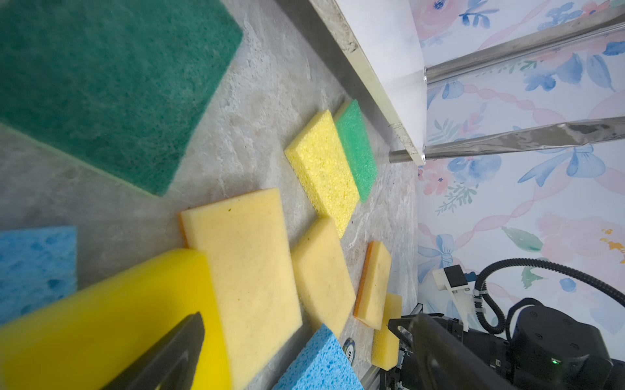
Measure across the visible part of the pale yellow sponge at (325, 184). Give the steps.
True span ≈ 12.6 cm
Endpoints: (305, 126), (343, 232)
Span in the image = √((343 - 305)² + (232 - 126)²) = 113 px
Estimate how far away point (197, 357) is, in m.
0.09
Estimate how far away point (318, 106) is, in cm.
25.4
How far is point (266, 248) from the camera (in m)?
0.16
